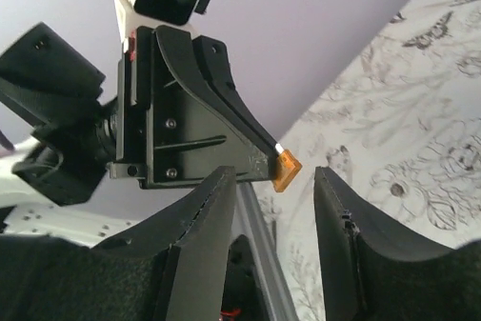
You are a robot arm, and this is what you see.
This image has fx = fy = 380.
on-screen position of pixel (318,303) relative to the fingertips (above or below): below
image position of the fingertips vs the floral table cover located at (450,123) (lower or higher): lower
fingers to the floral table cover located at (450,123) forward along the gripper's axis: 211 millimetres
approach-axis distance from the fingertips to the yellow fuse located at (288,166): 20 millimetres
